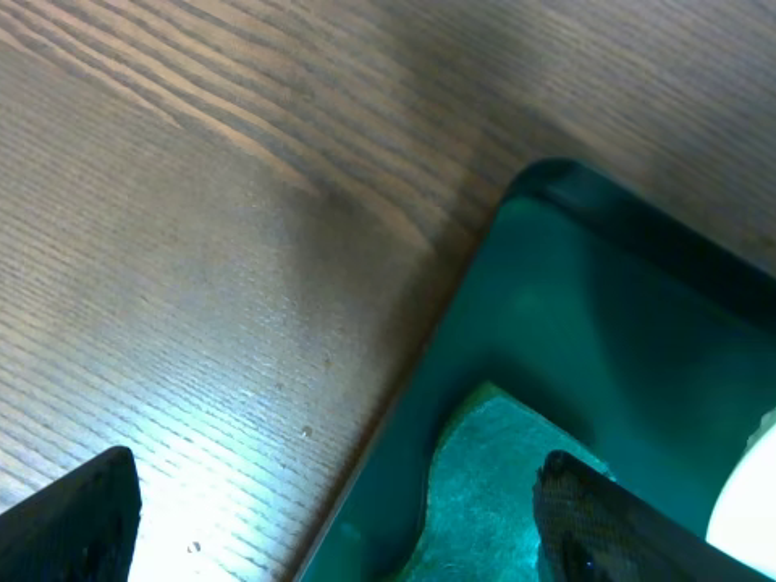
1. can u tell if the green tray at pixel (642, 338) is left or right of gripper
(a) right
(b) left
a
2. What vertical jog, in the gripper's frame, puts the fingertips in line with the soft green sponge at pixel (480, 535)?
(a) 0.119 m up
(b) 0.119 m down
b
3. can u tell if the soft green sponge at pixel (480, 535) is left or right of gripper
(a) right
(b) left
a
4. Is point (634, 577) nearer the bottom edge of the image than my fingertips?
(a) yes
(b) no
a
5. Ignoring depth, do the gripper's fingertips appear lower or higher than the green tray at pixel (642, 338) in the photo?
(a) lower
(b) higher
a
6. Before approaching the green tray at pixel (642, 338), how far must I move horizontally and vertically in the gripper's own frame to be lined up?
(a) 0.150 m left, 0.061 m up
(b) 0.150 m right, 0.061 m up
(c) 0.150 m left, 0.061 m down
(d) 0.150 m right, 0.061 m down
d
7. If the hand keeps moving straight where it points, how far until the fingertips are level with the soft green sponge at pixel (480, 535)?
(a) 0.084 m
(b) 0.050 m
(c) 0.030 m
a
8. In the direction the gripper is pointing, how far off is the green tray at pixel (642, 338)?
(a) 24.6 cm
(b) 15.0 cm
b
